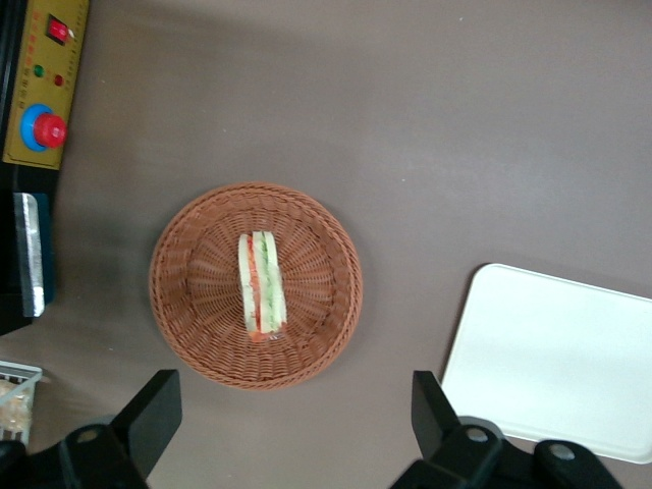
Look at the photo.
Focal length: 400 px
[request] Which would the camera see as farther away: the tray located at column 560, row 357 or the sandwich located at column 262, row 285?
[reply] the tray
[request] the depth at the basket located at column 183, row 306?
[reply] 58.1 cm
[request] Please determine how far apart the basket located at column 183, row 306 and the tray located at column 560, row 357 are.
[reply] 58.8 cm
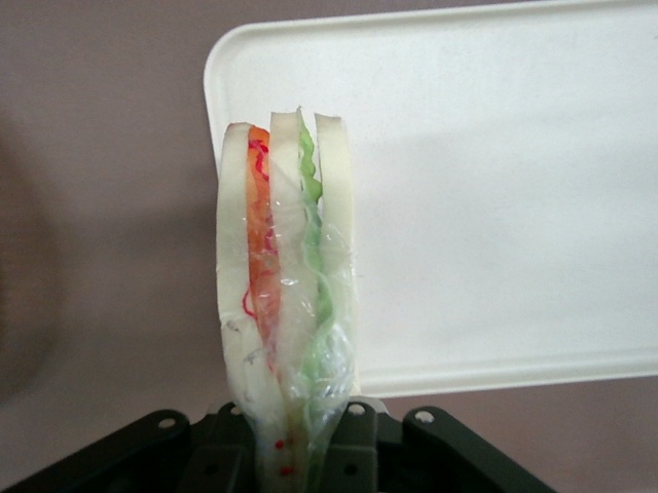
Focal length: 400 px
[request] Which would the camera see as farther away: pixel column 150, row 439 or the tray located at column 494, row 186?
[reply] the tray located at column 494, row 186
[request] the depth at the sandwich located at column 286, row 299?
[reply] 12.5 cm
[request] Please determine how far apart the tray located at column 494, row 186 and the sandwich located at column 286, row 299 are.
[reply] 21.4 cm
